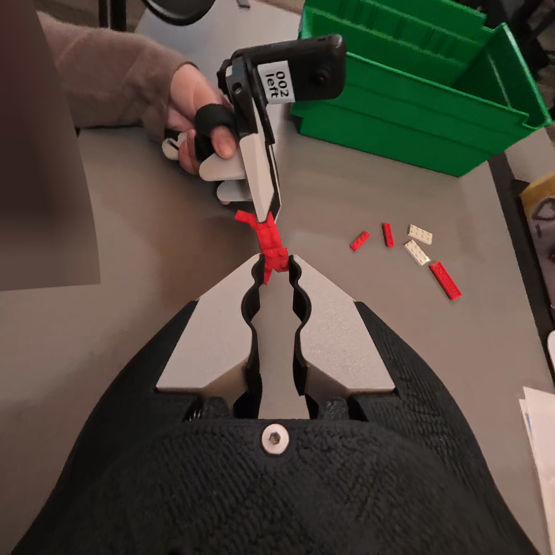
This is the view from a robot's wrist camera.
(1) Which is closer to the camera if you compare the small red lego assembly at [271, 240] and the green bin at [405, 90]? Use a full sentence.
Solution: Depth-wise, of the small red lego assembly at [271, 240] and the green bin at [405, 90], the nearer is the small red lego assembly.
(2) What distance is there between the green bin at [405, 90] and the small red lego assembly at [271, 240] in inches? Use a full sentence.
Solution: The real-world distance between the green bin at [405, 90] and the small red lego assembly at [271, 240] is approximately 9.4 inches.
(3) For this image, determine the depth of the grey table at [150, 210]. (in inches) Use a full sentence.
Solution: Along the camera's viewing axis, the grey table at [150, 210] is 9.3 inches out.
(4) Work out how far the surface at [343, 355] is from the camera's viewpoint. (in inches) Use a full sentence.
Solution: The camera sees the surface at [343, 355] at a depth of 2.9 inches.
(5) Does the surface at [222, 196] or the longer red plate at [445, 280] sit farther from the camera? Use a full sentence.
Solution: Depth comparison of the surface at [222, 196] and the longer red plate at [445, 280]: the farther is the longer red plate at [445, 280].
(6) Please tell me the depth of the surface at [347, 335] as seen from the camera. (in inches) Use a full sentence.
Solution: In camera coordinates, the surface at [347, 335] has a depth of 3.1 inches.
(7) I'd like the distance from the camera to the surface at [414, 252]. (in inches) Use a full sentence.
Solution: From the viewpoint of this photo, the surface at [414, 252] is 11.4 inches away.
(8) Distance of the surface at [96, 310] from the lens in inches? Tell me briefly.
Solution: The surface at [96, 310] sits 7.8 inches from the camera.
